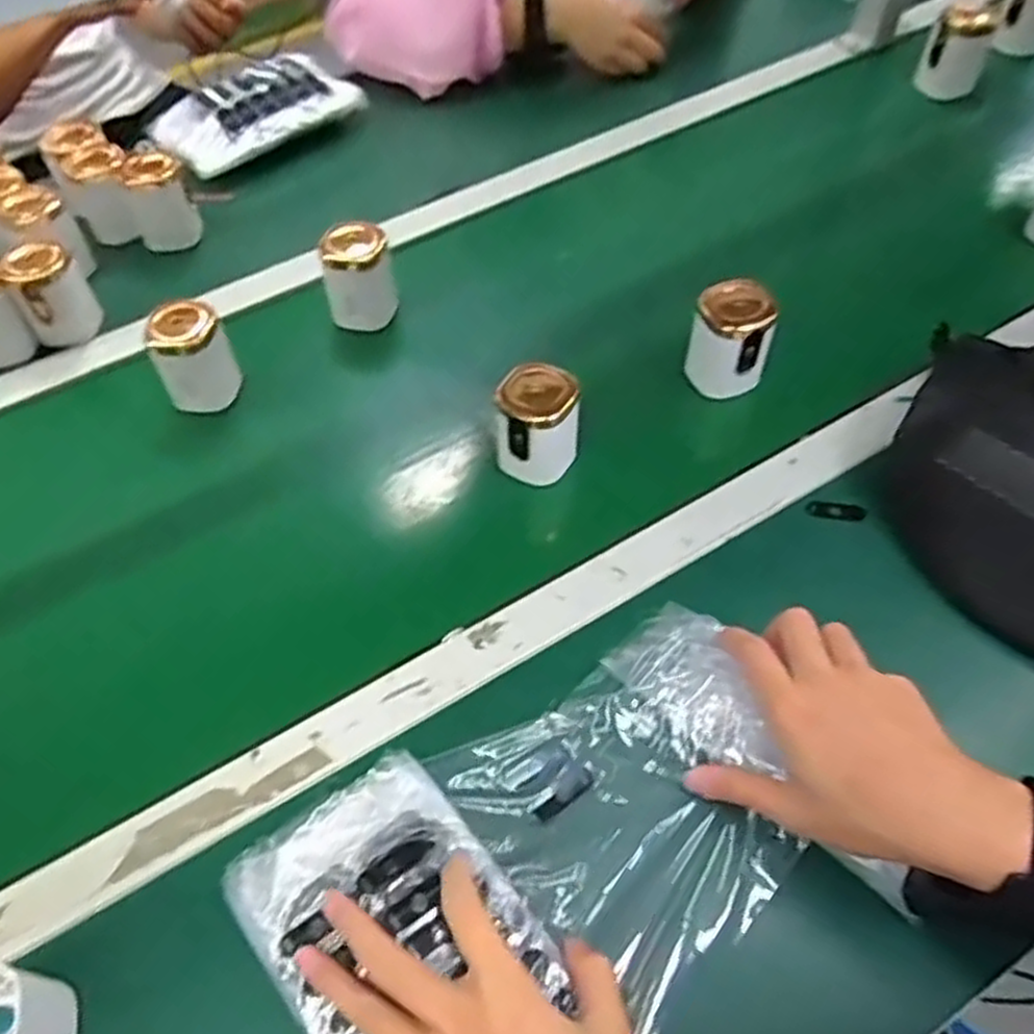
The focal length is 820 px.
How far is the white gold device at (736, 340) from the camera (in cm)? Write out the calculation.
Edge pixels: (746, 278), (718, 401)
True size: about 10.1 cm
Apparent size = sqrt((746 - 718)^2 + (401 - 278)^2) = 126 px
Distance from the camera = focal length * true size / apparent size = 820 * 10.1 / 126 = 65.7 cm
